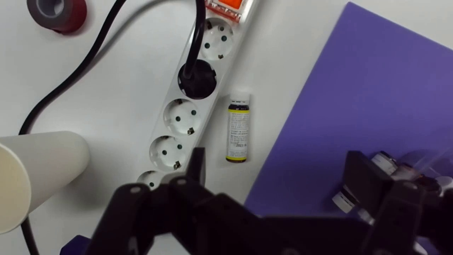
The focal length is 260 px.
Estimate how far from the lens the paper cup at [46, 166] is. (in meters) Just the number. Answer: 0.248
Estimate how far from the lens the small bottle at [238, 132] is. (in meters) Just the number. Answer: 0.285
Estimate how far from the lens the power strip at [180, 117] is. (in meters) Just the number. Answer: 0.289
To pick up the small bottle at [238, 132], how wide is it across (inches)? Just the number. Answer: 0.9
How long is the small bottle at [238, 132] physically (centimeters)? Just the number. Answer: 7.8
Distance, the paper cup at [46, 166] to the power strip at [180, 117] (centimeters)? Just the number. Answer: 13.6
